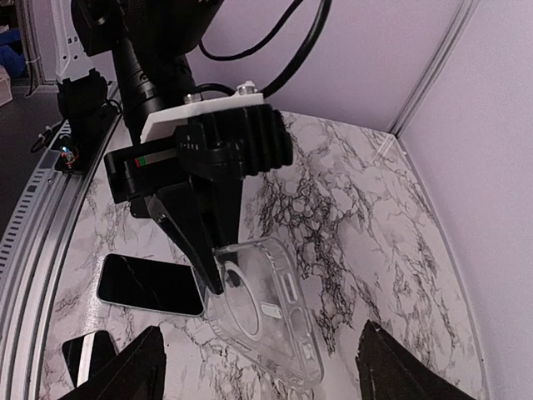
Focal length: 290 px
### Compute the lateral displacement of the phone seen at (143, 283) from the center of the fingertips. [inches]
left 6.1

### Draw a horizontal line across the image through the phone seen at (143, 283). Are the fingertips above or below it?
below

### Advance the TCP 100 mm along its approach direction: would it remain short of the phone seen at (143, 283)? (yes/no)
yes

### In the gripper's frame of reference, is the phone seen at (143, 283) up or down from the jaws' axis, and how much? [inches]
down 6.6

